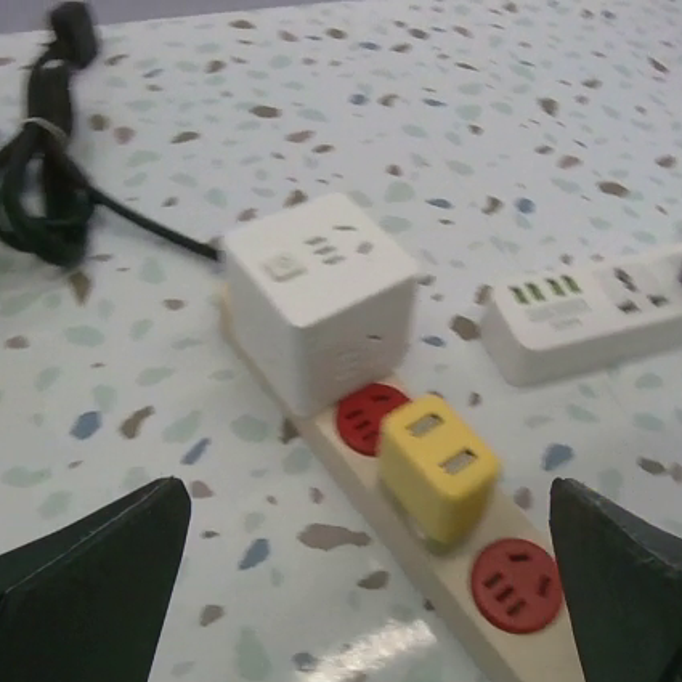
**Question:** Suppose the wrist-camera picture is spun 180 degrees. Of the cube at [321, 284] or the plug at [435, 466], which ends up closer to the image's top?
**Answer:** The plug

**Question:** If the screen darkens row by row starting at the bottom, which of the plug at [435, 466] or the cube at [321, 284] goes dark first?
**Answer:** The plug

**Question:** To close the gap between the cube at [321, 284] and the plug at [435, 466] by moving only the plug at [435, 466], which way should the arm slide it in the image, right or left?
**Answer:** Left

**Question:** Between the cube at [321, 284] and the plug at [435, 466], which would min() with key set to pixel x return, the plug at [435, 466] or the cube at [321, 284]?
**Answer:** The cube

